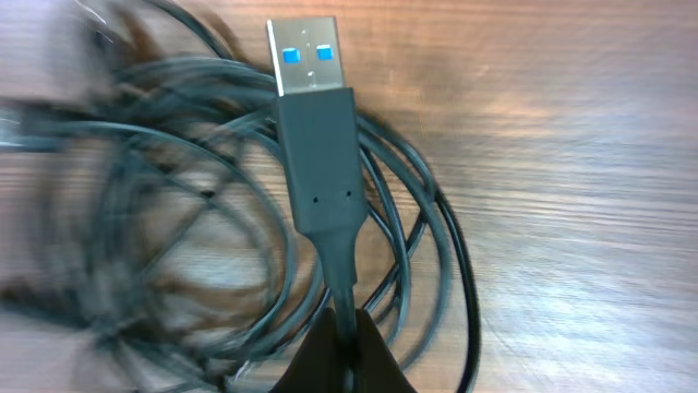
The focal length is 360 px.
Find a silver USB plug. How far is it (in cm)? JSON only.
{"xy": [303, 42], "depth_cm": 7.7}
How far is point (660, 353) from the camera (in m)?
0.145
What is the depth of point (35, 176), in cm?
12.2
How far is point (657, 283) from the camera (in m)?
0.134
